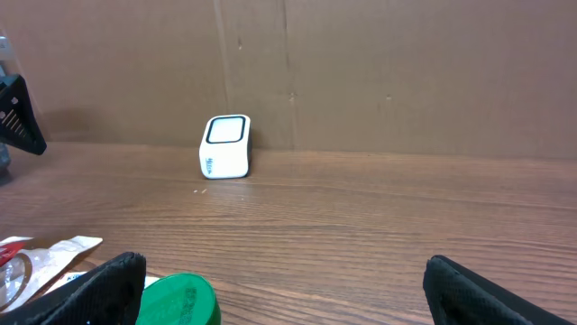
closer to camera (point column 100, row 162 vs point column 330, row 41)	point column 330, row 41
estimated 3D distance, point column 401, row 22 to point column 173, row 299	20.7 inches
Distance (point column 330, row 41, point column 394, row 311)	17.9 inches
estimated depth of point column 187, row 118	27.9 inches
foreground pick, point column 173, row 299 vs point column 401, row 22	point column 173, row 299
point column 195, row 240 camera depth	15.7 inches
